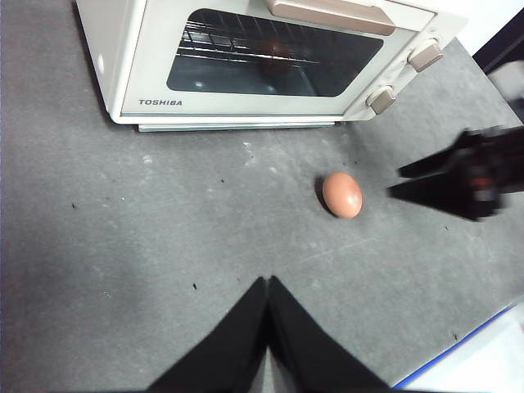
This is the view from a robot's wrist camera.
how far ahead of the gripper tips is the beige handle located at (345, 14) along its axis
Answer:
In the pointing direction, the distance still to close between the jaws and the beige handle located at (345, 14) is 22.5 cm.
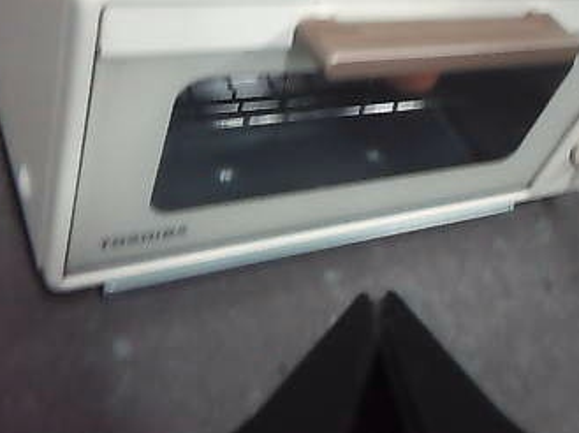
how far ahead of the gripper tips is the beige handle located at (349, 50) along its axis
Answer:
In the pointing direction, the distance still to close between the jaws and the beige handle located at (349, 50) is 19.1 cm.
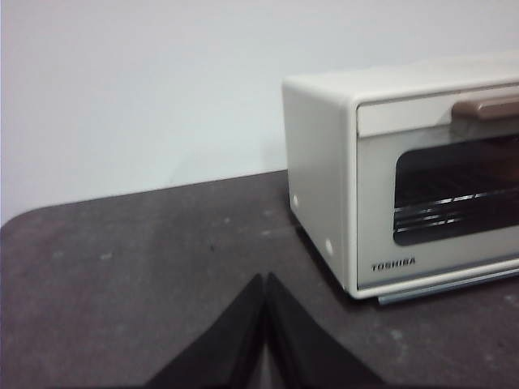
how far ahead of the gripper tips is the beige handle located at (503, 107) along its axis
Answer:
In the pointing direction, the distance still to close between the jaws and the beige handle located at (503, 107) is 15.7 cm.
